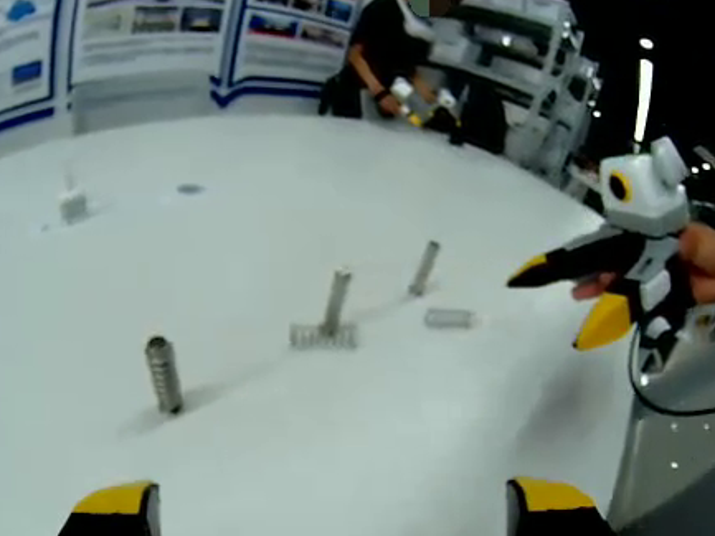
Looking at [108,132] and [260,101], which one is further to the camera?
[260,101]

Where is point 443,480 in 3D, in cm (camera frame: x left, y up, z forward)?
(-5.7, -13.0, 18.5)

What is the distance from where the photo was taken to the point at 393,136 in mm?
1211

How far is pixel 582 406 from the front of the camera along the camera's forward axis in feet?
0.894

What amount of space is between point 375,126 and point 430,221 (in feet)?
3.051

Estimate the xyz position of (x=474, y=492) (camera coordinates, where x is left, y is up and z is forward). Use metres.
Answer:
(-0.079, -0.139, 0.181)

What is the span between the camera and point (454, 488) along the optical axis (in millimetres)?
181

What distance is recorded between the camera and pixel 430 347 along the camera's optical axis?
0.952 feet

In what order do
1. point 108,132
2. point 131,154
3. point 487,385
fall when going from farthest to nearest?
1. point 108,132
2. point 131,154
3. point 487,385

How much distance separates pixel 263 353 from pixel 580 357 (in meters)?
0.347

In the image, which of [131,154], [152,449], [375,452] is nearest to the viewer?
[152,449]

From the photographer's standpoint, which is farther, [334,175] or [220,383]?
[334,175]

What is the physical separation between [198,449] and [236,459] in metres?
0.023

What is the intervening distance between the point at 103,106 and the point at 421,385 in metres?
1.014

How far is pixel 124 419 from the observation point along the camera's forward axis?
0.162 meters

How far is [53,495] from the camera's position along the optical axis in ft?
0.341

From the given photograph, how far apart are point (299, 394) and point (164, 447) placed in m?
0.095

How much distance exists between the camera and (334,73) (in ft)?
8.116

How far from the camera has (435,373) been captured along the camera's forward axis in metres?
0.264

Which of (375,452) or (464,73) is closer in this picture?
(375,452)

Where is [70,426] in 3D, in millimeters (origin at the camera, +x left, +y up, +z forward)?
(175, -89, 143)

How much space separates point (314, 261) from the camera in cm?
35.8

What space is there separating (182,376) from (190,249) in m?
0.162
